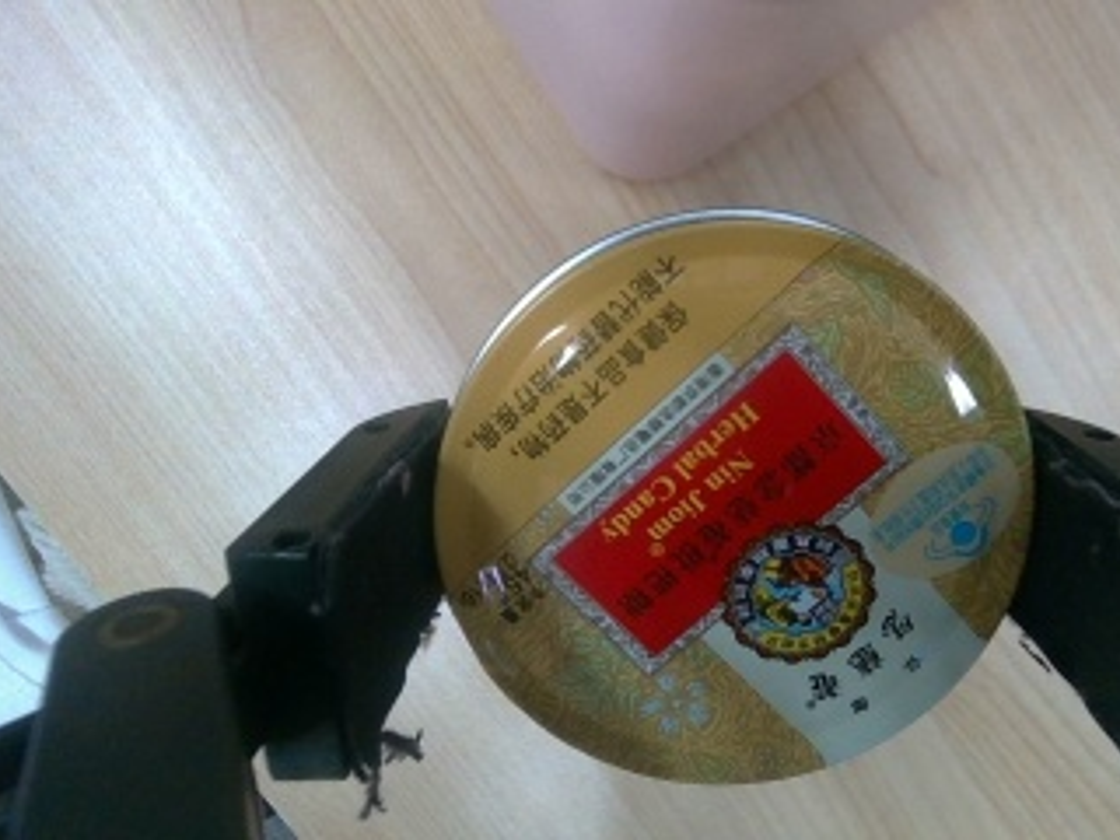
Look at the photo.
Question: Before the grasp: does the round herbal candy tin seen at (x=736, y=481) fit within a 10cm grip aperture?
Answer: Yes.

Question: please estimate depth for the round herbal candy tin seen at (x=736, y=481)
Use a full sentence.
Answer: In camera coordinates, the round herbal candy tin seen at (x=736, y=481) has a depth of 8.1cm.

